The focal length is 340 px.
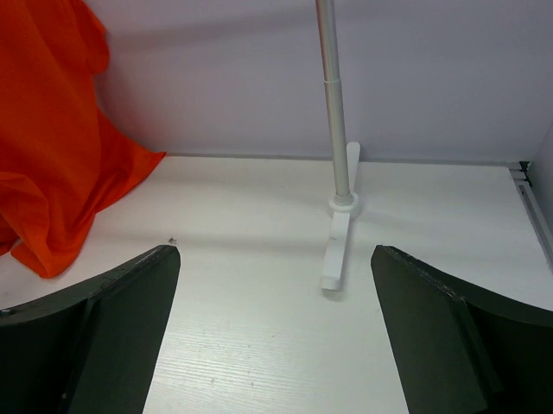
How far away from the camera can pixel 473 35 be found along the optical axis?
55.8 cm

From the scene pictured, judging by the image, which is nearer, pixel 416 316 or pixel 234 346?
pixel 416 316

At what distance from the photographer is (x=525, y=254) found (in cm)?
51.9

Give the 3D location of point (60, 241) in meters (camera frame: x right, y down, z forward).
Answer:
(-0.395, 0.067, 0.624)

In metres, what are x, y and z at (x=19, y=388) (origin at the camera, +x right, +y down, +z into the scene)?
(-0.047, 0.034, 0.062)

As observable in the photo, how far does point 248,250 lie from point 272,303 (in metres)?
0.114

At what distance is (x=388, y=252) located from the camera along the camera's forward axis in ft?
0.421

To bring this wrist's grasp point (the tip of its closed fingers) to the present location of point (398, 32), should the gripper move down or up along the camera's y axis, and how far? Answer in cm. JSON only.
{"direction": "up", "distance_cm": 31.9}

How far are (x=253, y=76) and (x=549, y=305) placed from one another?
0.620 meters

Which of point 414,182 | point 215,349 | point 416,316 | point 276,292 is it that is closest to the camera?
point 416,316

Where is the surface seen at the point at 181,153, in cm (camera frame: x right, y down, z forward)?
(-23.3, -13.4, 86.4)

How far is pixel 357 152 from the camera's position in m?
0.721

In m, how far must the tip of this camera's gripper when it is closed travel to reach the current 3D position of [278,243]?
0.452

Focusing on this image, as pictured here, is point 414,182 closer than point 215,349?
No

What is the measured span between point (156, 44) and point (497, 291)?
743 millimetres

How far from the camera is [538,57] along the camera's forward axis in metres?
0.559

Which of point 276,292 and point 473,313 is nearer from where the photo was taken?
point 473,313

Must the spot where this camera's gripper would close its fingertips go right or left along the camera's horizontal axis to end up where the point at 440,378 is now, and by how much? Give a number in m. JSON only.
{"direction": "right", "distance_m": 0.043}

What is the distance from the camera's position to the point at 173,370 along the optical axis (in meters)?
0.462

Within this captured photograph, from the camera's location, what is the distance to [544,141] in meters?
0.639

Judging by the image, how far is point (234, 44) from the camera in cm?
65.0

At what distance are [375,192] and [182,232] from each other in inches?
14.86

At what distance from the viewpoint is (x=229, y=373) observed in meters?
0.450

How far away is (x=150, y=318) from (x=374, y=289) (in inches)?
17.50

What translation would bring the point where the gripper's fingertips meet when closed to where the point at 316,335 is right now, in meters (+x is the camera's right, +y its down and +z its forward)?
(0.060, 0.160, 0.322)

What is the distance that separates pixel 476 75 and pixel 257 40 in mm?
400

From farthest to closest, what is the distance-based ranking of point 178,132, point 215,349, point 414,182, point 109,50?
point 178,132
point 109,50
point 414,182
point 215,349
